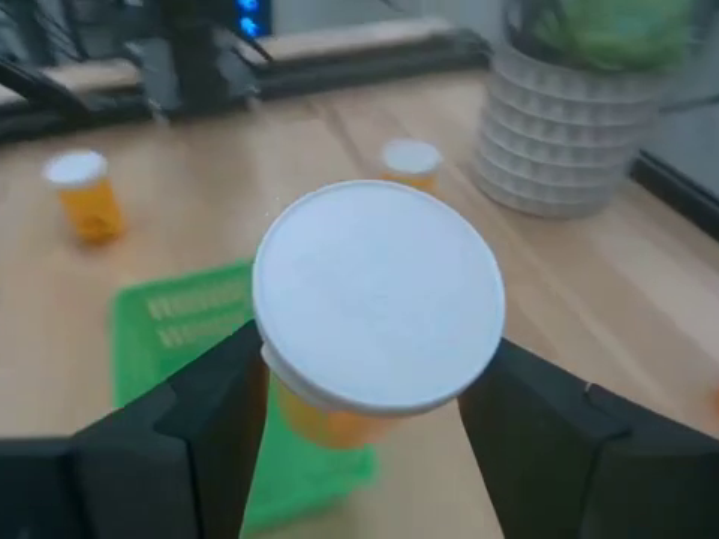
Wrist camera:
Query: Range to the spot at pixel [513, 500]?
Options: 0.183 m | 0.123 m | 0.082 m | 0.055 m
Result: 0.082 m
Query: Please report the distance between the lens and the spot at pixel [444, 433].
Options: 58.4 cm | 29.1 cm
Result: 29.1 cm
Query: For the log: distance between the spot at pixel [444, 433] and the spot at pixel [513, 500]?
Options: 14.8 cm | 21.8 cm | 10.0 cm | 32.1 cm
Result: 21.8 cm
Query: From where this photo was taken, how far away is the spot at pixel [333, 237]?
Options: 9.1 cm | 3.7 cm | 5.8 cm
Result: 9.1 cm
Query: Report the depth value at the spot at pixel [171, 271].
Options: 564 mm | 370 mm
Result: 370 mm
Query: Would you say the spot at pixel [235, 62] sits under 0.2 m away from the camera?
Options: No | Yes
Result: No
